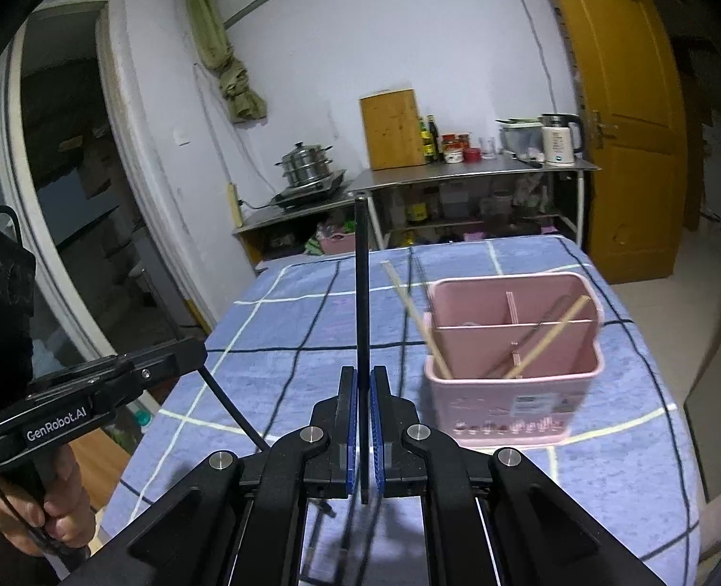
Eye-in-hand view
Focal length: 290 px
Question: Which of these two is further from the camera: the pink utensil holder at (514, 402), the spot at pixel (473, 85)?
Answer: spot at pixel (473, 85)

Question: What is the distance between the camera and the spot at pixel (157, 236)? (in cm) Leave out the unit.
Answer: 116.9

Question: the blue checked tablecloth at (286, 326) further than 22 cm from cam
Answer: yes

Question: Camera distance of the spot at pixel (394, 242)? (in cm) Leave out the unit.
Answer: 166.0

Question: The spot at pixel (526, 88) vs the spot at pixel (307, 69): is the first one farther from the camera?
Answer: no

